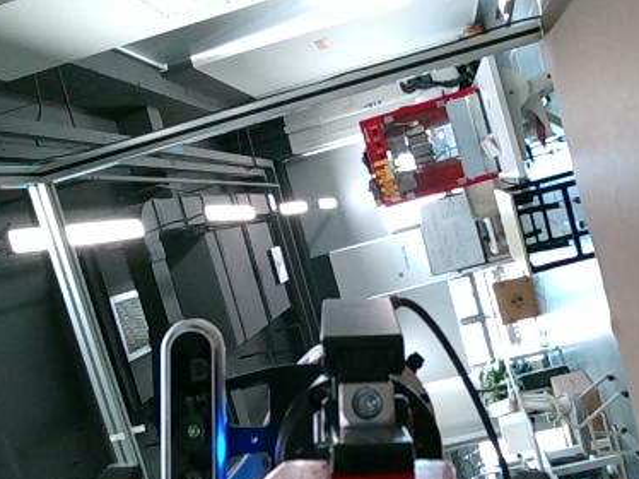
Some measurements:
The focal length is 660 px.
How far does the camera sit from the surface at (38, 16), in cm?
=> 308 cm
Range to the surface at (106, 389), in cm?
=> 159 cm
Which is further into the scene, the surface at (359, 70) or the surface at (28, 40)?
=> The surface at (28, 40)
How far is the surface at (598, 11) from me, looking through this camera, in cm?
=> 95 cm
Which is nearest the camera out of the surface at (388, 307) and the surface at (364, 471)?
=> The surface at (364, 471)
